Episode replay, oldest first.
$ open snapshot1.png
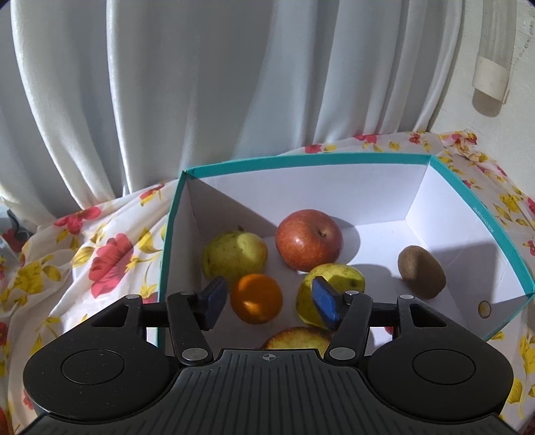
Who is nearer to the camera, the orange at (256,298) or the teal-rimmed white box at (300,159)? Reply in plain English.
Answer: Measured from the camera, the closer of the orange at (256,298) and the teal-rimmed white box at (300,159) is the orange.
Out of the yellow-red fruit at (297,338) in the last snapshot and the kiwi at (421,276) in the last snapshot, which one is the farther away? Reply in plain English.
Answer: In terms of distance to the camera, between the yellow-red fruit at (297,338) in the last snapshot and the kiwi at (421,276) in the last snapshot the larger belongs to the kiwi.
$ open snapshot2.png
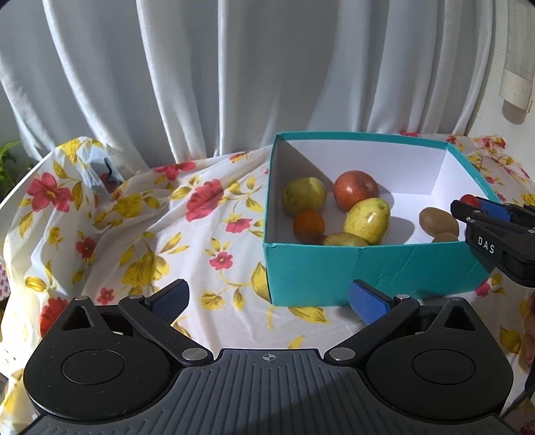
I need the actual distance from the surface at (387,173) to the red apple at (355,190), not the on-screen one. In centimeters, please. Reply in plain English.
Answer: The direct distance between the surface at (387,173) and the red apple at (355,190) works out to 8.9 cm.
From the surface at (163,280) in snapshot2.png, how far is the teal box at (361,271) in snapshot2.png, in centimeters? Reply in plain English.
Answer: Going straight from the surface at (163,280) in snapshot2.png to the teal box at (361,271) in snapshot2.png covers 24.3 cm.
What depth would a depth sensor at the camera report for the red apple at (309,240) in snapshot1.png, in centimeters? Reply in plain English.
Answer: The depth at the red apple at (309,240) in snapshot1.png is 23.5 cm.
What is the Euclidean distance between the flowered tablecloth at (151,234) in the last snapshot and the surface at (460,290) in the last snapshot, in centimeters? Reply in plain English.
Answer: As the crow flies, the flowered tablecloth at (151,234) in the last snapshot to the surface at (460,290) in the last snapshot is 44.5 cm.
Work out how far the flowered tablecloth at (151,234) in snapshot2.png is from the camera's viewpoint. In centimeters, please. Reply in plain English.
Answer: The estimated depth of the flowered tablecloth at (151,234) in snapshot2.png from the camera is 35.4 cm.
